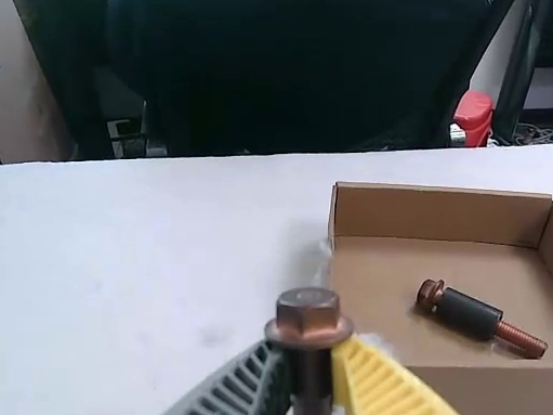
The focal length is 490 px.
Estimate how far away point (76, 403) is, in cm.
23.7
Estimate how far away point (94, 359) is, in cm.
25.9
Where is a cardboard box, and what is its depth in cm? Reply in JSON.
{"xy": [508, 248], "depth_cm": 33.4}
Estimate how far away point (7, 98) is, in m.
0.876
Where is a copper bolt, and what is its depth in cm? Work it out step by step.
Pixel: (464, 313)
Edges: (474, 336), (489, 306)
Size in pixels = √((489 − 474)² + (336 − 306)²) = 34 px
Physical size ≈ 1.9 cm
Depth = focal length × physical size ÷ size in pixels = 490 × 1.9 ÷ 34 = 27.4 cm
